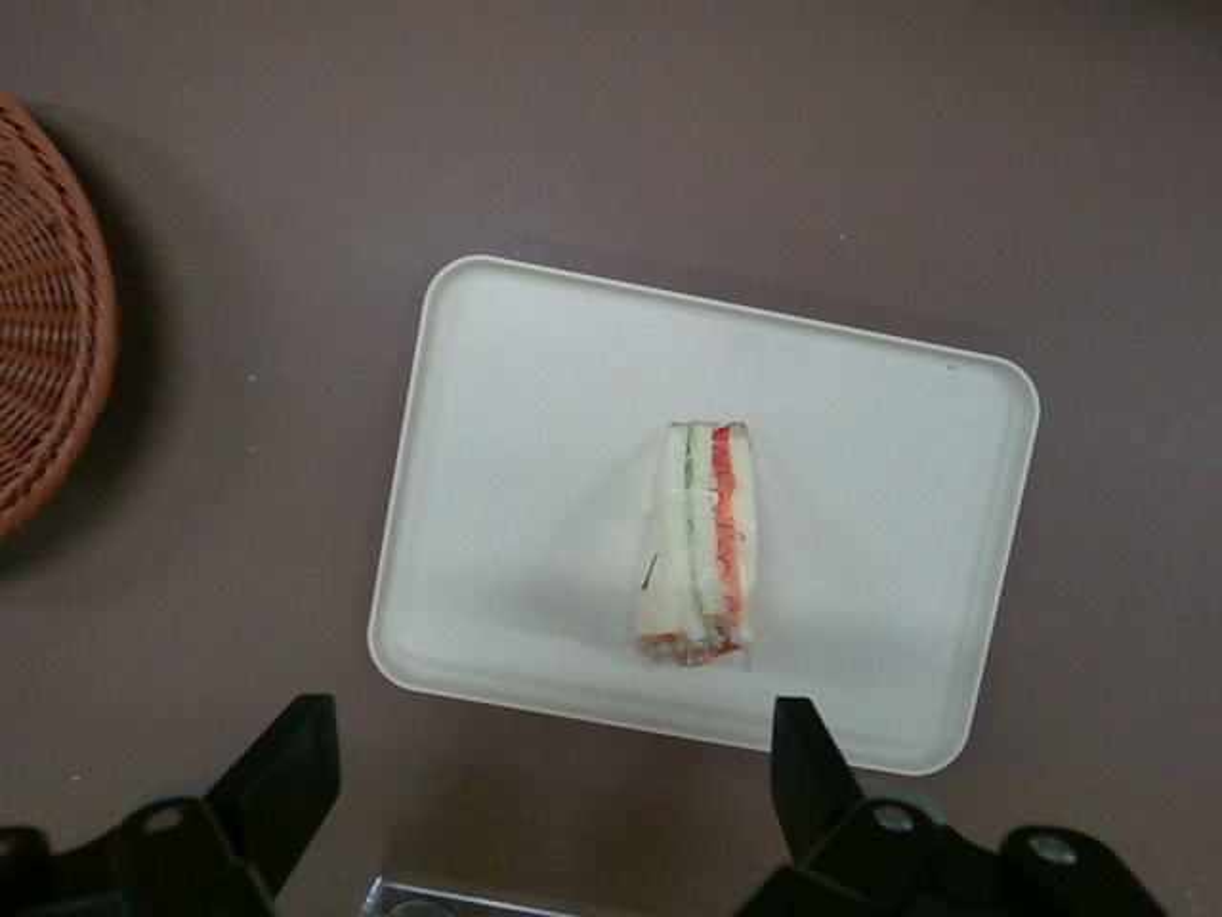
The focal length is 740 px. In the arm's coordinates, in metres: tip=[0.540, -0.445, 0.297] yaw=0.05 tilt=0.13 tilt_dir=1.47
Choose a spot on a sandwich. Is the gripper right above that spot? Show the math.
Sandwich: at (701, 545)
Spot straight below the gripper: (584, 537)
Gap right in the picture: about 0.069 m
Gap up in the picture: about -0.002 m
Picture right, in the arm's axes = (cos(yaw), sin(yaw)) = (cos(0.05), sin(0.05)) = (0.999, 0.050)
Picture up, in the arm's axes = (-sin(yaw), cos(yaw)) = (-0.050, 0.999)
Move = gap right * picture right + gap up * picture up = 0.069 * (0.999, 0.050) + (-0.002) * (-0.050, 0.999) = (0.069, 0.001) m
New position = tip + move = (0.540, -0.445) + (0.069, 0.001) = (0.609, -0.444) m
Length of the move = sqrt(0.069^2 + 0.001^2) = 0.069 m
Lined up (within 0.02 m)? 0.069 >= 0.02, so no
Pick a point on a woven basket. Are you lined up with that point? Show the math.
Woven basket: at (39, 325)
Spot straight below the gripper: (584, 537)
Gap right in the picture: about -0.314 m
Gap up in the picture: about 0.128 m
Picture right, in the arm's axes = (cos(yaw), sin(yaw)) = (cos(0.05), sin(0.05)) = (0.999, 0.050)
Picture up, in the arm's axes = (-sin(yaw), cos(yaw)) = (-0.050, 0.999)
Move = gap right * picture right + gap up * picture up = -0.314 * (0.999, 0.050) + 0.128 * (-0.050, 0.999) = (-0.320, 0.112) m
New position = tip + move = (0.540, -0.445) + (-0.320, 0.112) = (0.220, -0.333) m
Length of the move = sqrt((-0.320)^2 + 0.112^2) = 0.339 m
Lined up (within 0.02 m)? 0.339 >= 0.02, so no
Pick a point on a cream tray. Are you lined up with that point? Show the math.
Cream tray: at (518, 383)
Spot straight below the gripper: (584, 537)
Gap right in the picture: about -0.038 m
Gap up in the picture: about 0.094 m
Picture right, in the arm's axes = (cos(yaw), sin(yaw)) = (cos(0.05), sin(0.05)) = (0.999, 0.050)
Picture up, in the arm's axes = (-sin(yaw), cos(yaw)) = (-0.050, 0.999)
Move = gap right * picture right + gap up * picture up = -0.038 * (0.999, 0.050) + 0.094 * (-0.050, 0.999) = (-0.043, 0.092) m
New position = tip + move = (0.540, -0.445) + (-0.043, 0.092) = (0.497, -0.353) m
Length of the move = sqrt((-0.043)^2 + 0.092^2) = 0.102 m
Lined up (within 0.02 m)? 0.102 >= 0.02, so no
